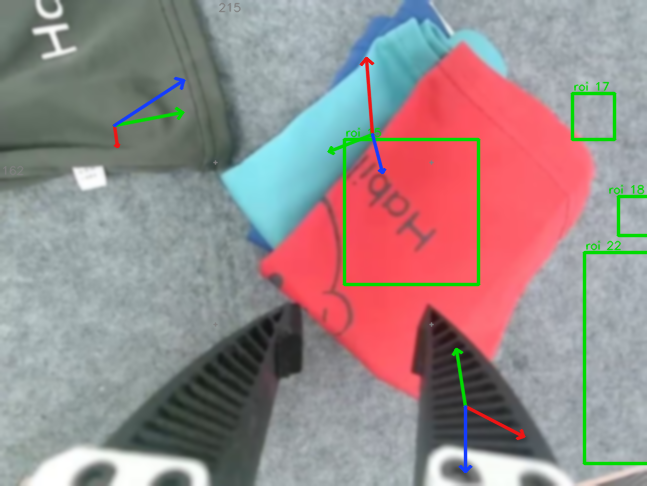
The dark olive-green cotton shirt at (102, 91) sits two hundred sixty-seven millimetres from the camera.
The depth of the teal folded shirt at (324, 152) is two hundred fifty-five millimetres.
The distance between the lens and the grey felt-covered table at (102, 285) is two hundred sixty-eight millimetres.
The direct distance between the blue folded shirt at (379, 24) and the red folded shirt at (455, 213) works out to one hundred twenty-five millimetres.
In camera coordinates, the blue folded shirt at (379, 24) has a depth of two hundred seventy-seven millimetres.
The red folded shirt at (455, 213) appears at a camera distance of two hundred fifty-three millimetres.
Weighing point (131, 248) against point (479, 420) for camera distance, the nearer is point (479, 420).
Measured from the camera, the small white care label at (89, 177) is two hundred sixty-six millimetres away.
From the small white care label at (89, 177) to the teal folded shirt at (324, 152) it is one hundred thirty-eight millimetres.
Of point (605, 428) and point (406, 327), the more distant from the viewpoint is point (605, 428).
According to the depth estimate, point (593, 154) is three hundred fifty millimetres from the camera.
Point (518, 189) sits two hundred fifty millimetres from the camera.
